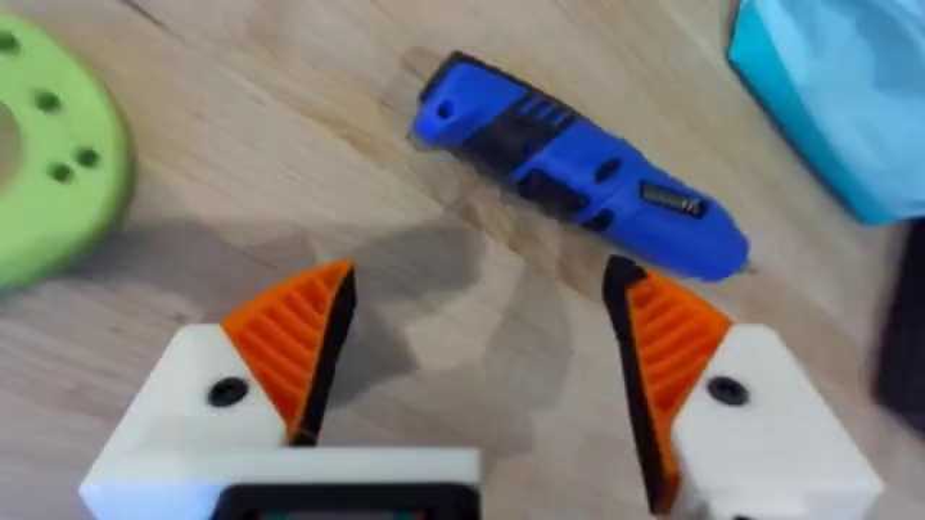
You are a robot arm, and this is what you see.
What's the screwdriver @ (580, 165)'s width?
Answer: The span of the screwdriver @ (580, 165) from edge to edge is 0.045 metres.
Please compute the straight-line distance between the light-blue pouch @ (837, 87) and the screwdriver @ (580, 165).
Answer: The 3D distance between the light-blue pouch @ (837, 87) and the screwdriver @ (580, 165) comes to 0.218 metres.
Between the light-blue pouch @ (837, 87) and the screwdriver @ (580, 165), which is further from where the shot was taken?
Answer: Of the screwdriver @ (580, 165) and the light-blue pouch @ (837, 87), the one with the larger depth is the light-blue pouch.
